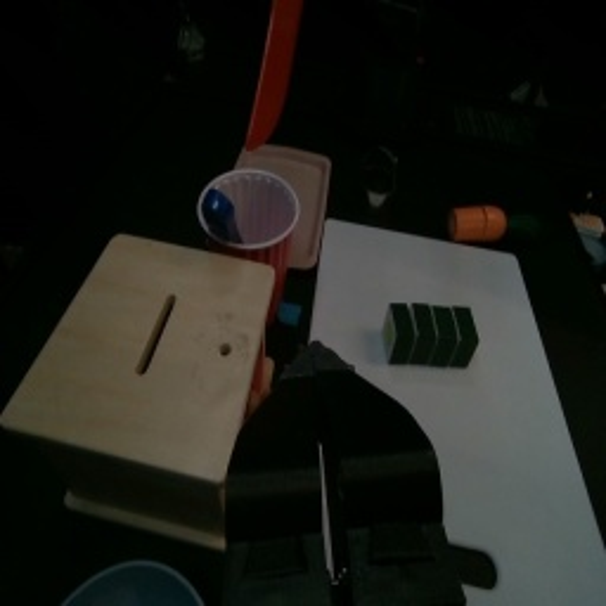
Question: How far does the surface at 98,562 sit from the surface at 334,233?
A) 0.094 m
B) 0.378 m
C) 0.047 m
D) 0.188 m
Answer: B) 0.378 m

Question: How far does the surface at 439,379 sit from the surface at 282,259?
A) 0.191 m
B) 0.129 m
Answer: A) 0.191 m

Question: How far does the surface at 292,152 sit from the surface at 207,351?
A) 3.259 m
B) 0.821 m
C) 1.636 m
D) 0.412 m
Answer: D) 0.412 m

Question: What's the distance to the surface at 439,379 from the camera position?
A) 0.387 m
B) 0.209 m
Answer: A) 0.387 m

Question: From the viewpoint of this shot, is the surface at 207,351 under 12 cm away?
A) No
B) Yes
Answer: A) No

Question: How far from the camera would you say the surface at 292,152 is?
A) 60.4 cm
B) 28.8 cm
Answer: A) 60.4 cm

